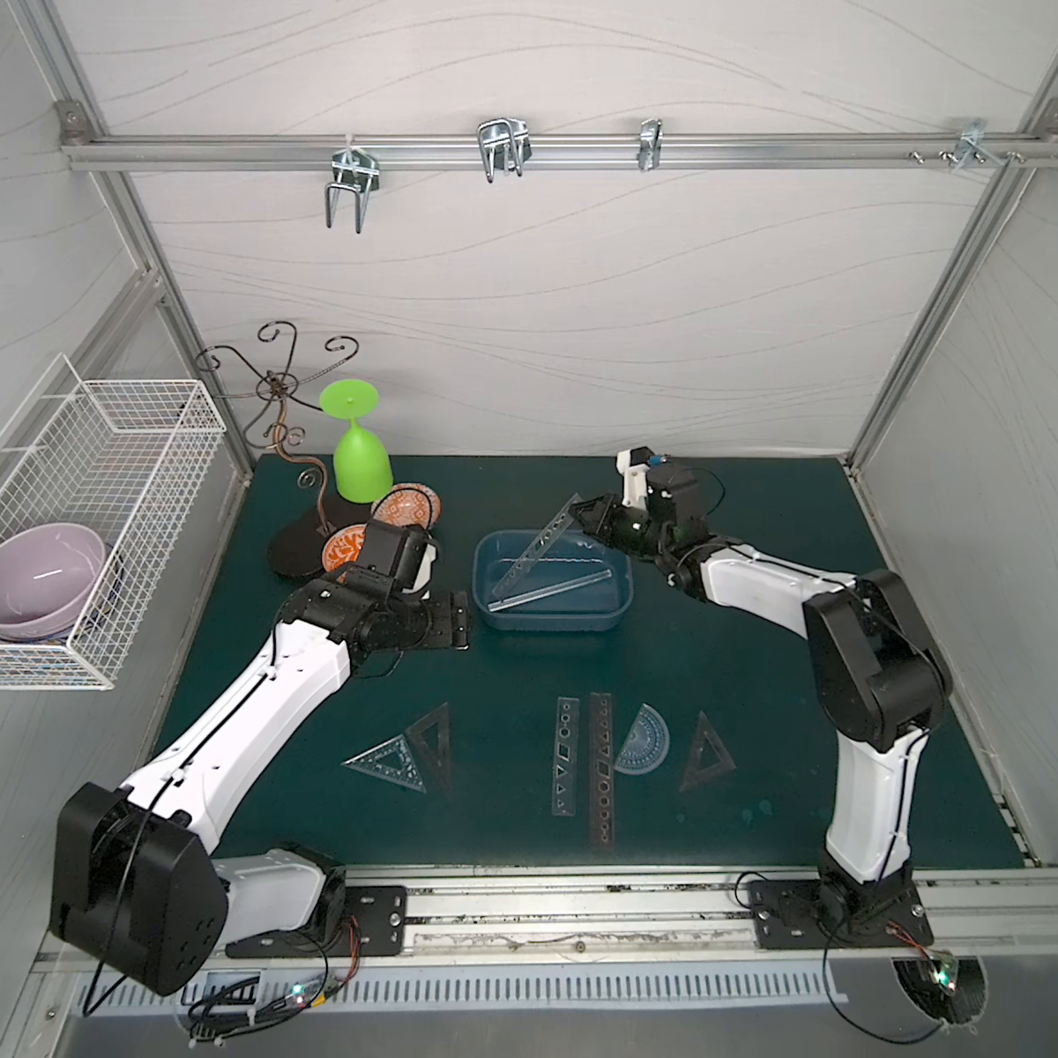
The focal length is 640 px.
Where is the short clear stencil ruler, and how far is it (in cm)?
(566, 726), 90.5 cm
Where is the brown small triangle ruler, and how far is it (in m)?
(711, 759), 0.878 m
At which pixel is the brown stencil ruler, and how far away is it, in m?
(601, 704), 0.925 m
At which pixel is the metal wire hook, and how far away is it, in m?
(505, 143), 0.780 m
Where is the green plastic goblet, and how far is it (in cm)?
(362, 473), 92.1 cm
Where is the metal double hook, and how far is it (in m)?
(353, 168), 0.794 m
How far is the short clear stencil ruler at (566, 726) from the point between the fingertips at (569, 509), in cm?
31.2
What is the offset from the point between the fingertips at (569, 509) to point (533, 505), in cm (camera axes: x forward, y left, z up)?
16.8, 5.3, 0.9
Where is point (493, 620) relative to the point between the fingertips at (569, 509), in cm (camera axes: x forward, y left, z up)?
3.2, 11.6, -17.1
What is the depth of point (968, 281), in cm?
95.9
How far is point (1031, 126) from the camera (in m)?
0.808
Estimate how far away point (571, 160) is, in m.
0.803
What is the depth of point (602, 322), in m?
1.044
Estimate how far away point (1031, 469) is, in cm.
85.2
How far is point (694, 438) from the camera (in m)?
1.228
